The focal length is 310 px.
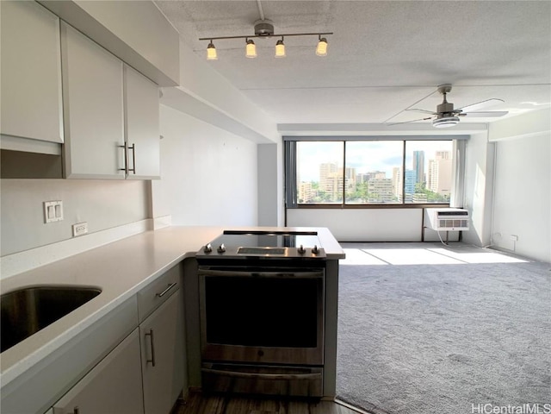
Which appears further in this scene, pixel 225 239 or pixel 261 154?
pixel 261 154

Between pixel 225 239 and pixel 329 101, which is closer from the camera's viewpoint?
pixel 225 239

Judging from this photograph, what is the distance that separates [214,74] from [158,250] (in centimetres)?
176

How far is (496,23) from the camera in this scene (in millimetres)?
2004

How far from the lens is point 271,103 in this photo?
412cm

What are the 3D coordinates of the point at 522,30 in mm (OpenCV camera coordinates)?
(1665, -1188, 2102)

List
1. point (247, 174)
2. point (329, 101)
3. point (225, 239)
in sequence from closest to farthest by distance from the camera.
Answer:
point (225, 239) < point (329, 101) < point (247, 174)

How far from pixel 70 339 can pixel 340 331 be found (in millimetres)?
2349

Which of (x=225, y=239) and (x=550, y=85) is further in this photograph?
(x=550, y=85)

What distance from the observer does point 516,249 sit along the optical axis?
5.50 m

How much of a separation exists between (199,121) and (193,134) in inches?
9.0

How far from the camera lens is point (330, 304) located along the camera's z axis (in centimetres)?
191

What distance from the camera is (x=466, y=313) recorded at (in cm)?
317

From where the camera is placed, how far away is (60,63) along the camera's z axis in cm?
124

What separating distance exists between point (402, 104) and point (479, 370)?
3.22 metres

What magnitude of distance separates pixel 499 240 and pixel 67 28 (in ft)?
22.8

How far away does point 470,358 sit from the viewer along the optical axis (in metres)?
2.39

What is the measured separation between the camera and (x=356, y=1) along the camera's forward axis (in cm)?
176

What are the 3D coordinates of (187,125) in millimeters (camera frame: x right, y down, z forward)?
(-873, -805, 3082)

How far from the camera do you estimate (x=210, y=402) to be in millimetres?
1965

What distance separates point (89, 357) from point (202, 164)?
2614 millimetres

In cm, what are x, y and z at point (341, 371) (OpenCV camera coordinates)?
(48, 119, 226)

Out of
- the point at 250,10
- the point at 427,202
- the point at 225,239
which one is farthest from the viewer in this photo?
the point at 427,202
